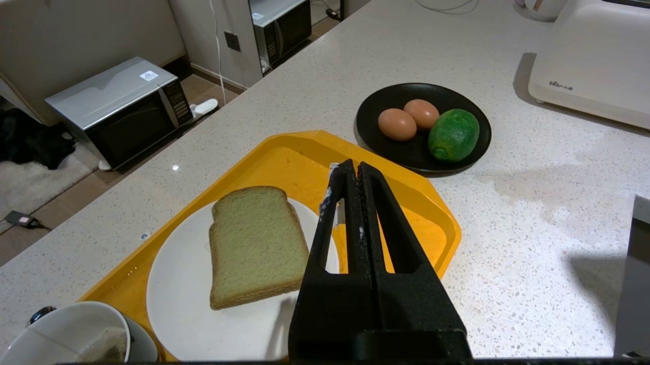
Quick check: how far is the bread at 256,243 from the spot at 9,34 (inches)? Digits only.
60.1
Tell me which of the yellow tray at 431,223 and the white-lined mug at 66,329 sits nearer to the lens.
white-lined mug
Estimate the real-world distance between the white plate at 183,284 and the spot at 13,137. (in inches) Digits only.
67.7
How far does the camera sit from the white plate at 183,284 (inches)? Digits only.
13.3
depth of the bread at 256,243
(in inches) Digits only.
14.1
